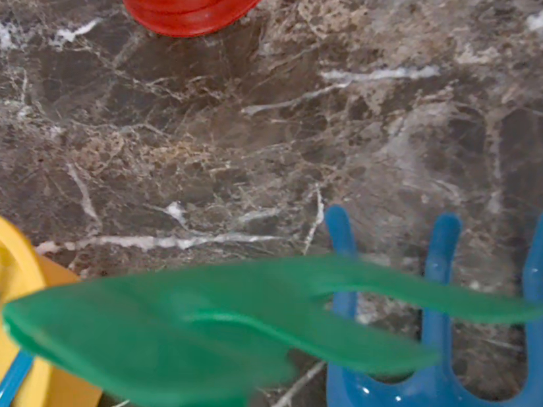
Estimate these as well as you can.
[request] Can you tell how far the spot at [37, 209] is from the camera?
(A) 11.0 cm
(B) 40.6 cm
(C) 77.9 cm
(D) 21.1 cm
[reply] (D)
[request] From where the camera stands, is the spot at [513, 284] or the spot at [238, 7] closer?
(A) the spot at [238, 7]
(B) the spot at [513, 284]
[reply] (B)
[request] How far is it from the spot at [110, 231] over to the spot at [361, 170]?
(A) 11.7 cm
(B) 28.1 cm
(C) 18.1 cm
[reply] (A)
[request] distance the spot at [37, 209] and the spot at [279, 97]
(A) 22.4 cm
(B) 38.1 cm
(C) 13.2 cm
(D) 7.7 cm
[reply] (C)
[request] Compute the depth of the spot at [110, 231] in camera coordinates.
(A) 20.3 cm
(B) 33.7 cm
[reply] (A)
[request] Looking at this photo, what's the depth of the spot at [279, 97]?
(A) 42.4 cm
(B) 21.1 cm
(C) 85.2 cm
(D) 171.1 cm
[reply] (B)
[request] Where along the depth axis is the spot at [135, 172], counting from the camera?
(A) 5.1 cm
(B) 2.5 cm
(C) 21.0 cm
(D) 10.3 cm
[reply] (C)
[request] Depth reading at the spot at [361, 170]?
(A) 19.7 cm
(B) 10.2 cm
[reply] (A)
